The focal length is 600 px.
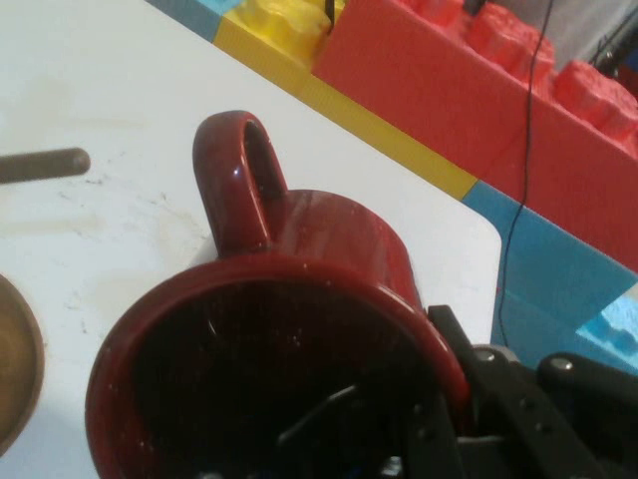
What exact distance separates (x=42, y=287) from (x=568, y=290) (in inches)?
33.90

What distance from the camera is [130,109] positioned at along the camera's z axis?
0.504 metres

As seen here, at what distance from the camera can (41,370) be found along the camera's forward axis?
0.323 metres

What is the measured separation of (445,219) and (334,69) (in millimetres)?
424

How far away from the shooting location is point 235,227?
130 millimetres

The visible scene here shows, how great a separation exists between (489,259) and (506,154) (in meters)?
0.391

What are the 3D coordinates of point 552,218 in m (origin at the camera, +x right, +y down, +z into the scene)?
(0.375, -0.033, 0.978)

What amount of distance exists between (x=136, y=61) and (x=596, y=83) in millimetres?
688

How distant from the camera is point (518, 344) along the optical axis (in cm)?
109.2

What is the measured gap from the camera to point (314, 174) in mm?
561

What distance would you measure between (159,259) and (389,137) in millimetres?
634

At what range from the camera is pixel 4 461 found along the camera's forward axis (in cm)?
29.2

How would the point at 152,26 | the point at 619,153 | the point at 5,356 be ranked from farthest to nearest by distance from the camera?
1. the point at 619,153
2. the point at 152,26
3. the point at 5,356

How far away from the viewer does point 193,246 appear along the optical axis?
1.424 ft

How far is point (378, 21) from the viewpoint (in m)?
0.882

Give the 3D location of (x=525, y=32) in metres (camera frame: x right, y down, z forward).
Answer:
(0.315, -0.316, 0.930)

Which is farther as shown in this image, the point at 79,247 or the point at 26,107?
the point at 26,107

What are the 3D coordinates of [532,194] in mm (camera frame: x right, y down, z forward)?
(339, -71, 965)

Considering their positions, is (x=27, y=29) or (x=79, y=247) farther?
(x=27, y=29)

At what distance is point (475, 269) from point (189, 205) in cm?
27.9

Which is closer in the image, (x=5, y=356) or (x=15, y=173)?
(x=15, y=173)

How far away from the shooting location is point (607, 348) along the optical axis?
1049 mm

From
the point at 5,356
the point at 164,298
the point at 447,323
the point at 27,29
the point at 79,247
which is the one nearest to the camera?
the point at 164,298
